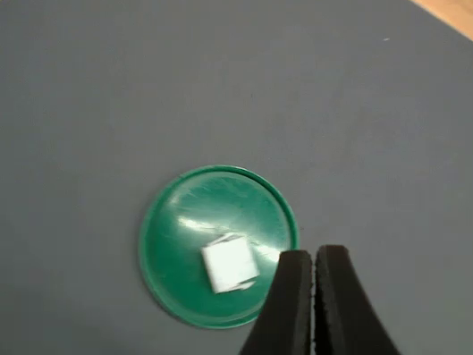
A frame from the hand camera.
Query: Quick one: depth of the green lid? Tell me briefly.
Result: 28.9 cm or so.
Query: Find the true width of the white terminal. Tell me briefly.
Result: 2.6 cm, roughly.
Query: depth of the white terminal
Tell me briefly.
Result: Somewhere near 29.4 cm.
